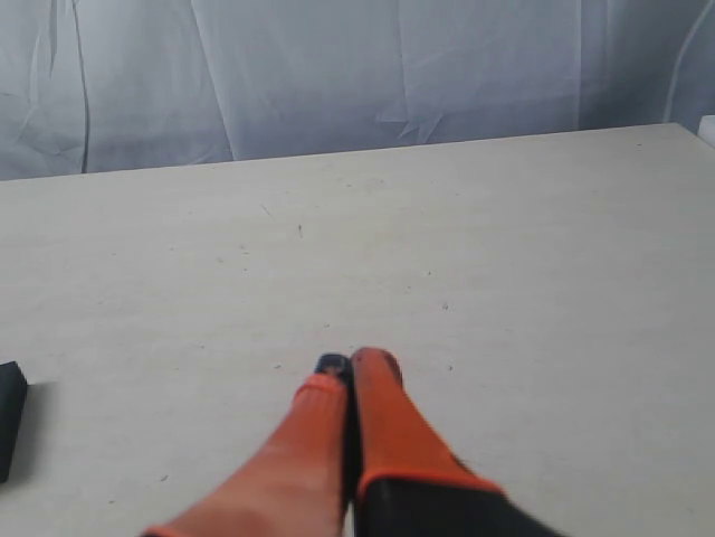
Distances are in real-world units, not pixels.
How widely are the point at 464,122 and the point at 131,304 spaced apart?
1.564 ft

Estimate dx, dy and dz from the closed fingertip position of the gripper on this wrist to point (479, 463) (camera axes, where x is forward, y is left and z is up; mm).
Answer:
(182, -68, -87)

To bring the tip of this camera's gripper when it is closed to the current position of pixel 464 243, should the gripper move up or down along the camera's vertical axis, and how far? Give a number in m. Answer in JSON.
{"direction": "up", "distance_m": 0.033}

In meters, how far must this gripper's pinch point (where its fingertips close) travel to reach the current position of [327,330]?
0.287

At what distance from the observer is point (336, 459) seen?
3.08 inches

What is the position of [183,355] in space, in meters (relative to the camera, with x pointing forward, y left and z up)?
(0.397, 0.123, -0.079)

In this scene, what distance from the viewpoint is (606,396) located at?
333mm

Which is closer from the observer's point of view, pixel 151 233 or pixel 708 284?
pixel 708 284

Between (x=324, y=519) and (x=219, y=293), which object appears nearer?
(x=324, y=519)

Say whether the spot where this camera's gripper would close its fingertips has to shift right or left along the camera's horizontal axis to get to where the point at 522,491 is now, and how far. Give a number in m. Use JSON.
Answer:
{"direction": "right", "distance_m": 0.087}

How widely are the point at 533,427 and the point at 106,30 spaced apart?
2.161 feet

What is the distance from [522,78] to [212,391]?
54.5cm

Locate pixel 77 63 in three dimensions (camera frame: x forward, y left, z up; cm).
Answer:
(70.6, 35.3, 23.1)

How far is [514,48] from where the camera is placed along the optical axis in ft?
2.231

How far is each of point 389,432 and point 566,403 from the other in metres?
0.283

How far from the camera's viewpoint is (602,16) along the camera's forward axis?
66.1 cm

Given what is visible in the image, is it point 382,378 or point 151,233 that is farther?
point 151,233

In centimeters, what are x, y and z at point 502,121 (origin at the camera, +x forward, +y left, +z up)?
(72.8, -19.3, 16.3)

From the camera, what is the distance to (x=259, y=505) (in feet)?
0.210

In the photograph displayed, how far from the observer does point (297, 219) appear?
1.795 feet

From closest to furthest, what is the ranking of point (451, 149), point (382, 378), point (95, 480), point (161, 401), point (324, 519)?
point (324, 519), point (382, 378), point (95, 480), point (161, 401), point (451, 149)

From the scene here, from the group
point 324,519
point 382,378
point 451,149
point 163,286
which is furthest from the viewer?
point 451,149

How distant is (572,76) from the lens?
697mm

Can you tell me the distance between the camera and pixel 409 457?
7.8cm

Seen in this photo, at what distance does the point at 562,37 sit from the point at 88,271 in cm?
58.9

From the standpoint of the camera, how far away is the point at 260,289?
45.6 centimetres

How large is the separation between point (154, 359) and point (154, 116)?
44.4cm
